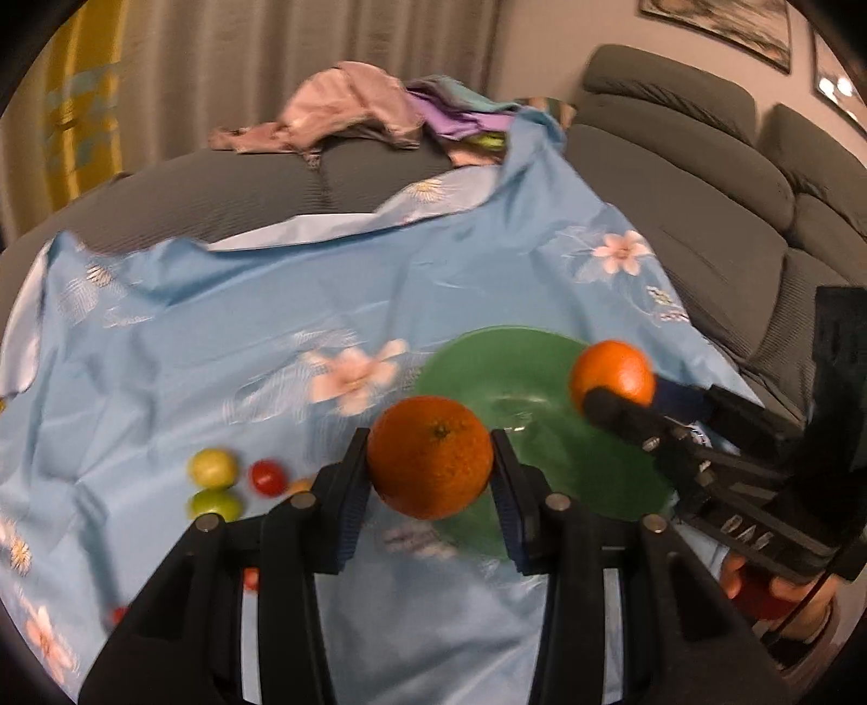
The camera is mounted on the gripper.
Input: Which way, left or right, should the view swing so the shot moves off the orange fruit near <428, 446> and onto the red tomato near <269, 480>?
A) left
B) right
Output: A) left
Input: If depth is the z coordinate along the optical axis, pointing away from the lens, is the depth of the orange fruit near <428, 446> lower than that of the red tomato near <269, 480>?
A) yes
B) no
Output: A) yes
